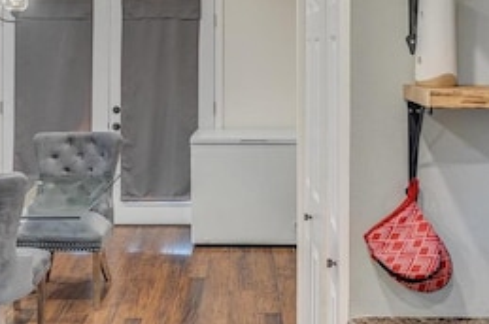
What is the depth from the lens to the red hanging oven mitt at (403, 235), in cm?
158.6
